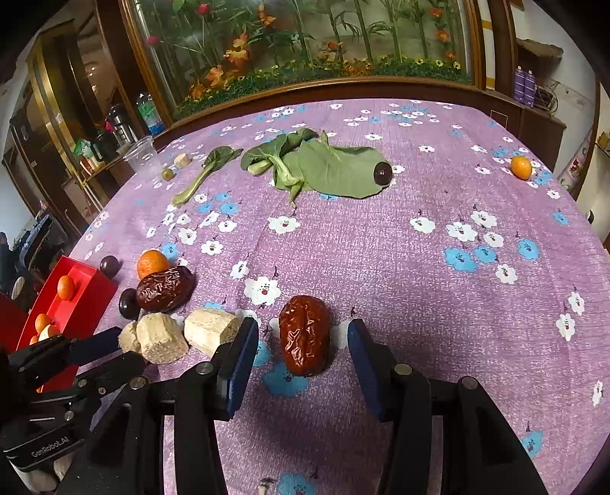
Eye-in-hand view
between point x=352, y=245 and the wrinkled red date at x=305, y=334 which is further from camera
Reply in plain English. Of point x=352, y=245 and the wrinkled red date at x=305, y=334, the one farther from the camera is point x=352, y=245.
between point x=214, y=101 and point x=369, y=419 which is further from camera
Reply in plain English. Of point x=214, y=101 and point x=369, y=419, the one farther from the camera is point x=214, y=101.
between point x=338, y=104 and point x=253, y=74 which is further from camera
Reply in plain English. Of point x=338, y=104 and point x=253, y=74, the one farther from the camera is point x=253, y=74.
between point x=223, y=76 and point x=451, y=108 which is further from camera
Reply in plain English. Of point x=223, y=76 and point x=451, y=108, the one farther from the camera is point x=223, y=76.
